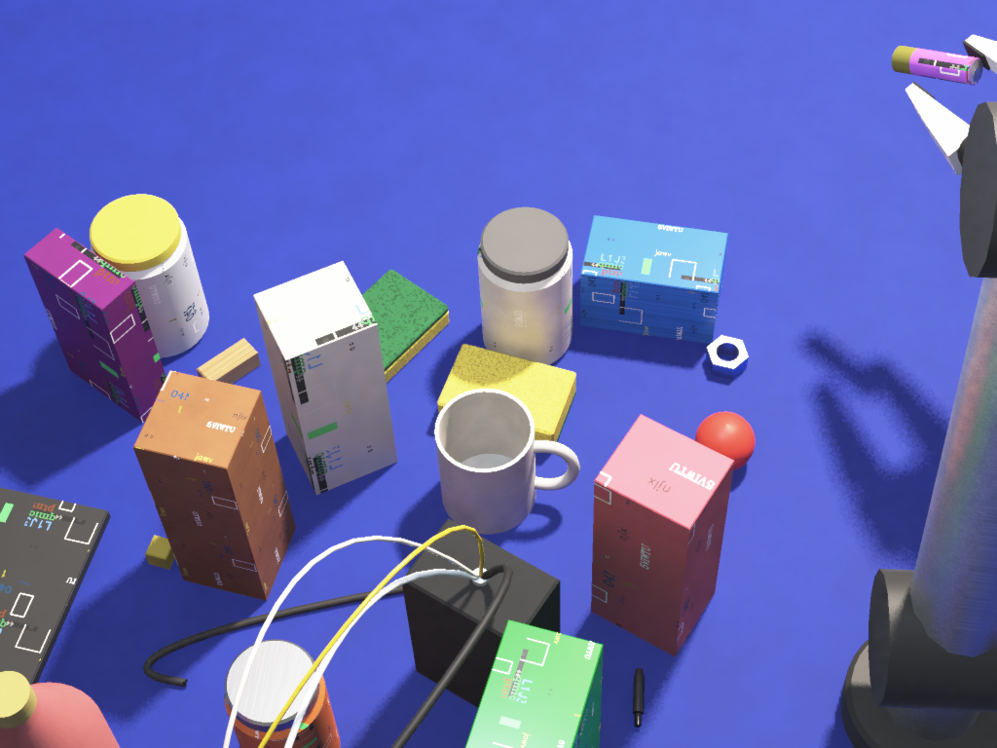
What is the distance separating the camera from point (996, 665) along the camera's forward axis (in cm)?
119.0

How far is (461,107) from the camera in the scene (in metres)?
1.724

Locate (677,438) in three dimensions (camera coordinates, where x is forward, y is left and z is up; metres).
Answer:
(1.253, -0.129, -0.047)

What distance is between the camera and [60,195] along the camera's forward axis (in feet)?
5.494

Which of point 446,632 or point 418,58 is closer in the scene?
point 446,632

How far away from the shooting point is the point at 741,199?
164.4 cm

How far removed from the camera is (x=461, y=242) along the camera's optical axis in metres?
1.625

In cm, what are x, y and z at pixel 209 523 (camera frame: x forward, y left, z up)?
(132.9, 22.0, -11.4)

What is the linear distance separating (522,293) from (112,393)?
375mm

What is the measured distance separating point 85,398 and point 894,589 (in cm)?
73.0

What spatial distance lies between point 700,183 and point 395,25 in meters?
0.373

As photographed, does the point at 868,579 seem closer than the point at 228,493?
No

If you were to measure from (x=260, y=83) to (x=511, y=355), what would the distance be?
17.33 inches

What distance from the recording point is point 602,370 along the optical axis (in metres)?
1.536

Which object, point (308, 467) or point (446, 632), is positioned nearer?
point (446, 632)

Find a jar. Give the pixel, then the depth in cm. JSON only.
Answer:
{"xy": [526, 284], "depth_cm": 144.0}

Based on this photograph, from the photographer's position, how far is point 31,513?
57.42 inches

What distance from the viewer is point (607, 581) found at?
1.344 metres
